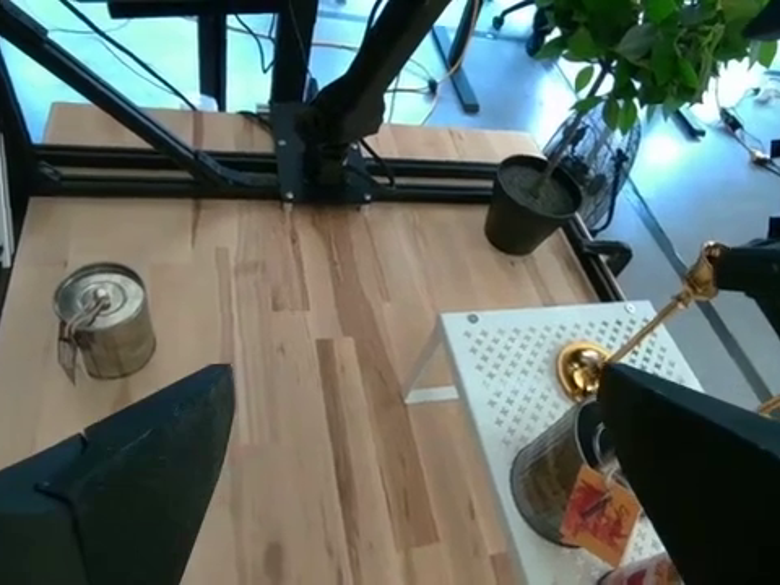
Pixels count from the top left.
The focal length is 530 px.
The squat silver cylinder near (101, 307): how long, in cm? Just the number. 11.3
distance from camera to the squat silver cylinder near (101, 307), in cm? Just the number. 46.7
